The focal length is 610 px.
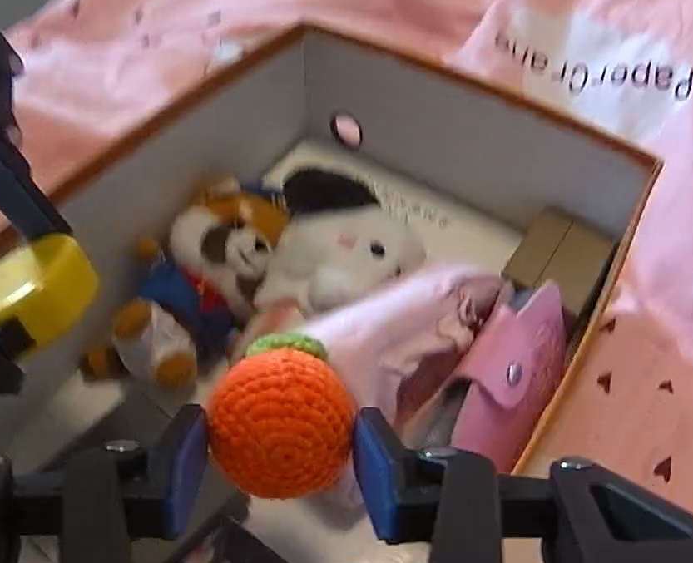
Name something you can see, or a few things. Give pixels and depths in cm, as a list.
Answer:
- orange crocheted ball (279, 426): 13.3 cm

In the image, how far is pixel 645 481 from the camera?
0.265 meters

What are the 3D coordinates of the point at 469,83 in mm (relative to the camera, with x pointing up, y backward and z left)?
(101, -307, -65)

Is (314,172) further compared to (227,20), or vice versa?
(227,20)

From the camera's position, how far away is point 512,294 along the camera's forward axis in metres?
0.287

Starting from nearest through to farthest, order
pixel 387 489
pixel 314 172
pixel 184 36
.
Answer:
pixel 387 489, pixel 314 172, pixel 184 36

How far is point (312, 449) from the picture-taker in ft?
0.438

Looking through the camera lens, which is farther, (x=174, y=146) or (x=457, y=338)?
(x=174, y=146)

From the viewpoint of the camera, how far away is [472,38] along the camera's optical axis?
0.466 m

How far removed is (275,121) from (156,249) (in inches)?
4.58

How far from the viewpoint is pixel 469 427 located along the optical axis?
0.765ft

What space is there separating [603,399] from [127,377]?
25.0 cm

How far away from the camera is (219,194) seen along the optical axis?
0.323 meters

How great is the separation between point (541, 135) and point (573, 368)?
0.145 m

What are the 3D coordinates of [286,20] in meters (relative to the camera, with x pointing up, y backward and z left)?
(0.205, -0.459, 0.044)

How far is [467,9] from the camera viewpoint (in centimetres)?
49.6

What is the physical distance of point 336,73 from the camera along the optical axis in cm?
35.2

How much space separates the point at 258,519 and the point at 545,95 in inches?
14.40
